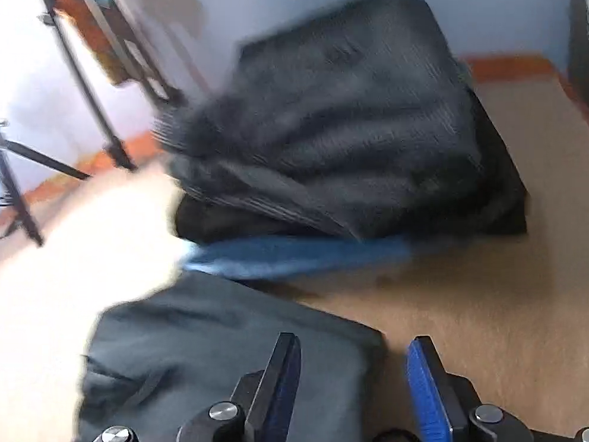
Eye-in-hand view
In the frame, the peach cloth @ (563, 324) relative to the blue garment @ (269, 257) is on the right.
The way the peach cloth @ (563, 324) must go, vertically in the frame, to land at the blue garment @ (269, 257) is up.
